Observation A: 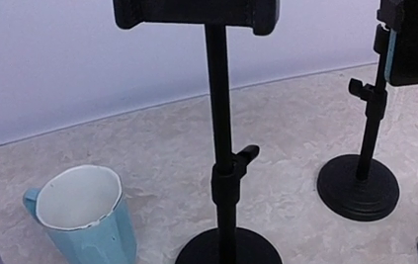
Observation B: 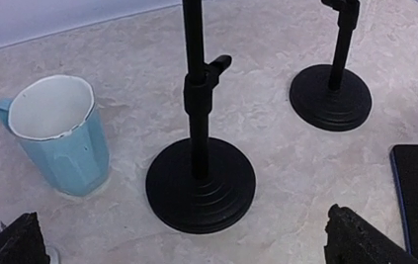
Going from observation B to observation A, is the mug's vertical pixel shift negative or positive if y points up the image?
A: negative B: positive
A
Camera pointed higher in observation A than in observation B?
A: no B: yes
B
